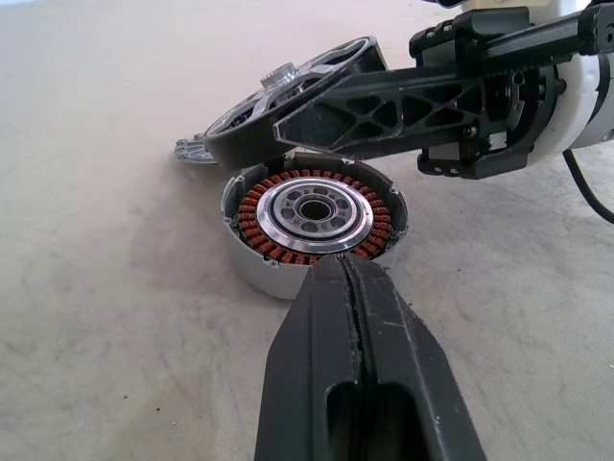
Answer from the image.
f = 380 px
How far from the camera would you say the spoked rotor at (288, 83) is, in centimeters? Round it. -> 13
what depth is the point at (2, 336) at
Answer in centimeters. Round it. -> 15
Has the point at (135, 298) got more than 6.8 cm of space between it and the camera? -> Yes
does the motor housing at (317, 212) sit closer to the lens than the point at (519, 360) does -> No
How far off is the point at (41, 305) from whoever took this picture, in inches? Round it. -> 6
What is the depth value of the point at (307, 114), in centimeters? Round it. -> 12
